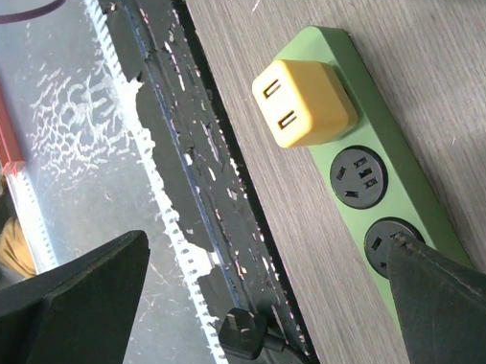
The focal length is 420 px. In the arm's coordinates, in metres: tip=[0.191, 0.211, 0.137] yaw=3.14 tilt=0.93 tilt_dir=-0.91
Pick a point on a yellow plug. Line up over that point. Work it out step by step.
Yellow plug: pixel (304, 103)
Going straight down, the gripper lands at: (385, 196)
Error right in the image: about -0.022 m
Error up in the image: about 0.050 m
Image right, in the arm's axes = (cos(yaw), sin(yaw)) = (cos(3.14), sin(3.14)) = (-1.000, 0.002)
Image up, in the arm's axes = (-sin(yaw), cos(yaw)) = (-0.002, -1.000)
Move = error right * image right + error up * image up = -0.022 * (-1.000, 0.002) + 0.050 * (-0.002, -1.000) = (0.022, -0.050) m
New position = tip + move = (0.191, 0.211) + (0.022, -0.050) = (0.213, 0.161) m
Distance to move = sqrt(0.022^2 + (-0.050)^2) = 0.055 m
Lined up before moving (within 0.02 m)? 0.055 >= 0.02, so no
